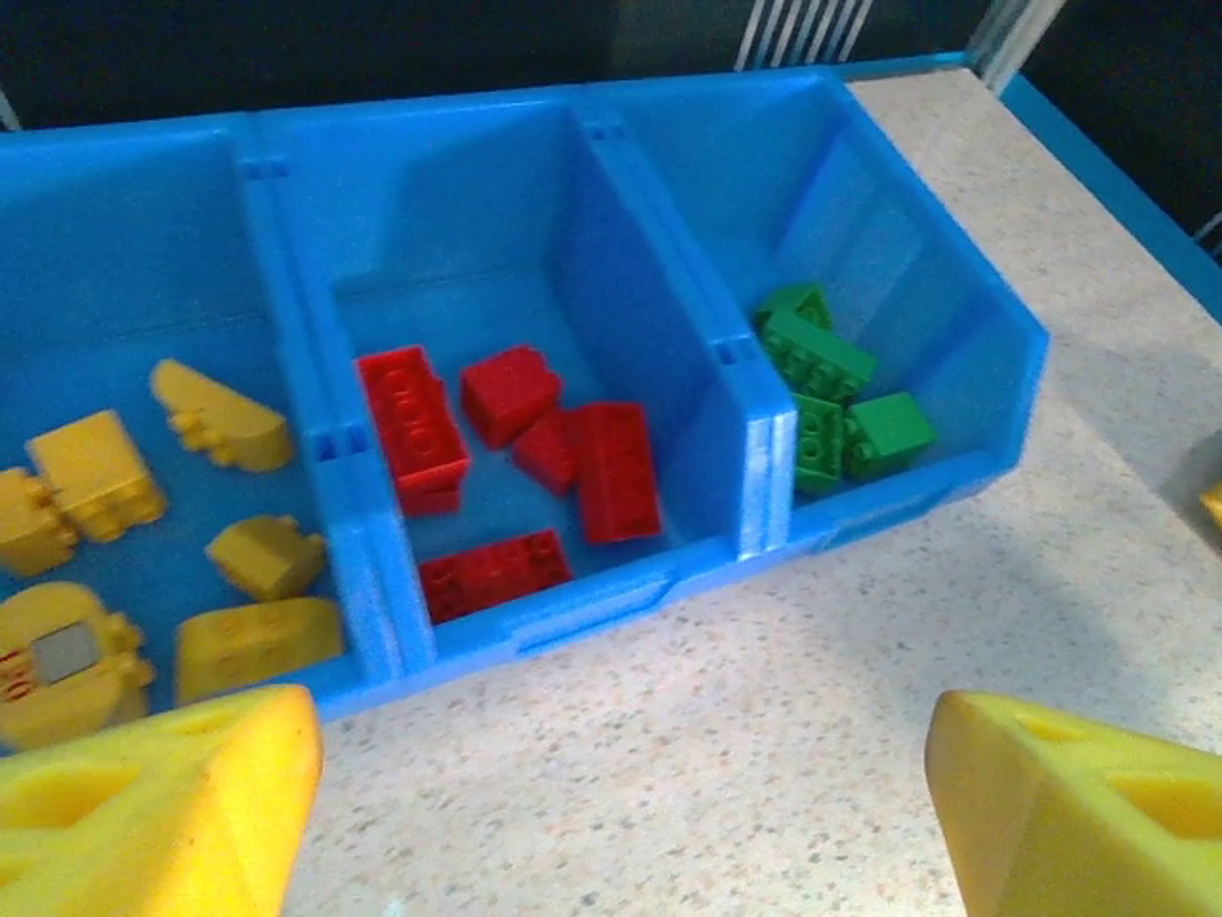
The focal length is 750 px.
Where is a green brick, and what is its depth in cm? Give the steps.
Position in the image: (888, 428)
Edge pixels: (846, 445), (931, 424)
Apparent span = √((931 - 846)² + (445 - 424)²) = 88 px
Actual span ≈ 4.7 cm
Distance from the camera = focal length × actual span / apparent span = 750 × 4.7 / 88 = 40.1 cm
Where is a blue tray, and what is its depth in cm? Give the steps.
Position in the image: (608, 228)
Edge pixels: (497, 94), (544, 648)
Apparent span = √((544 - 497)² + (648 - 94)²) = 556 px
Actual span ≈ 24.8 cm
Distance from the camera = focal length × actual span / apparent span = 750 × 24.8 / 556 = 33.5 cm
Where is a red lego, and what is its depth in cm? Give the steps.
Position in the image: (510, 386)
Edge pixels: (470, 419), (545, 364)
Apparent span = √((545 - 470)² + (419 - 364)²) = 93 px
Actual span ≈ 4.6 cm
Distance from the camera = focal length × actual span / apparent span = 750 × 4.6 / 93 = 37.1 cm
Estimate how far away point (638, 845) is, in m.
0.300
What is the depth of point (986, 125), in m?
0.626
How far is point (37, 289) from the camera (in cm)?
31.3
